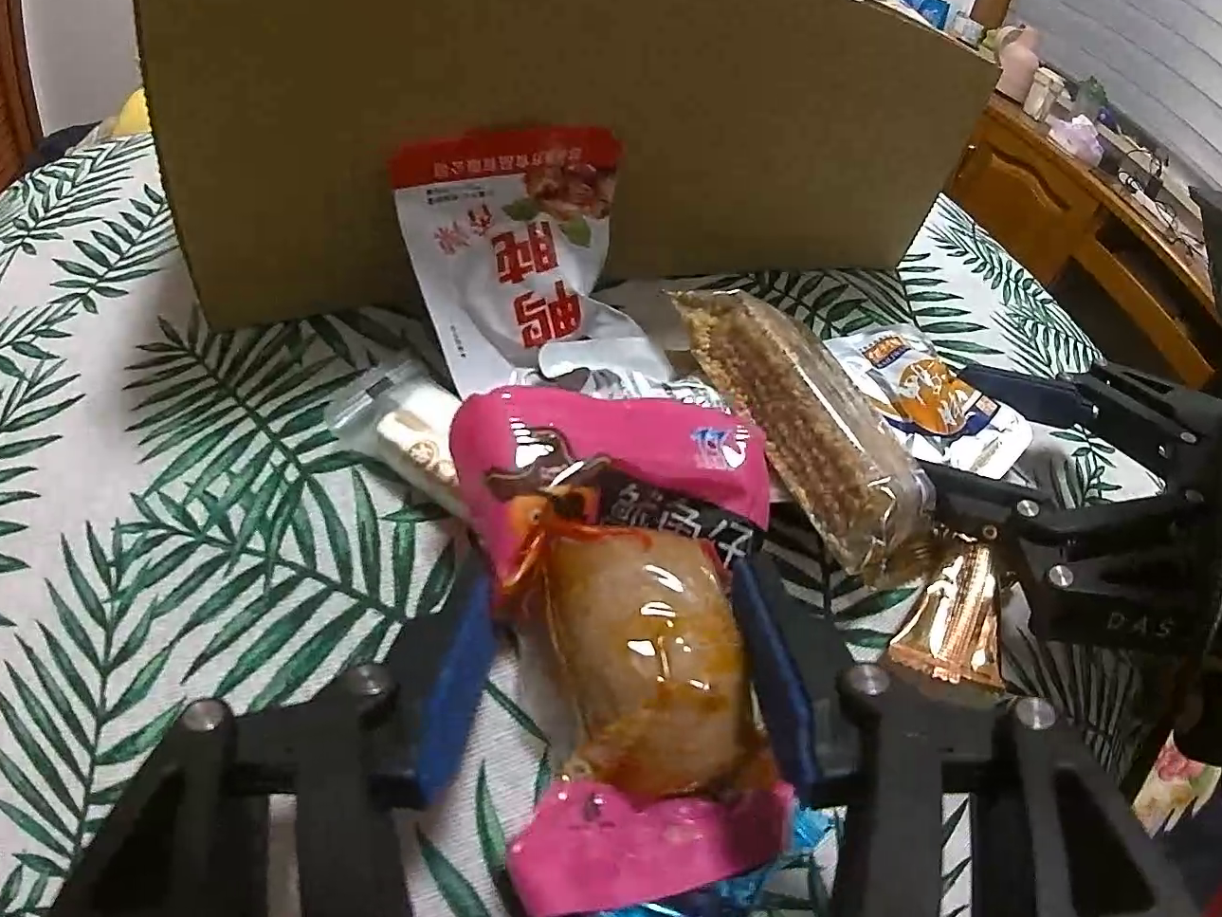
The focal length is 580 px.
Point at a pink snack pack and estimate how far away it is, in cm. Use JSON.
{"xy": [519, 441], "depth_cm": 11.9}
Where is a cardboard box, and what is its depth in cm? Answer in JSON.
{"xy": [793, 124], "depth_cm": 17.8}
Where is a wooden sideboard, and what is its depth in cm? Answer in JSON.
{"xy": [1045, 206], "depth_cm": 102.0}
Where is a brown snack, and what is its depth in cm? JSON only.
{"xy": [866, 497], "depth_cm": 13.1}
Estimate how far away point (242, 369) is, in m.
0.155
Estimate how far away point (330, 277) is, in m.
0.165
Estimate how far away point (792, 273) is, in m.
0.246
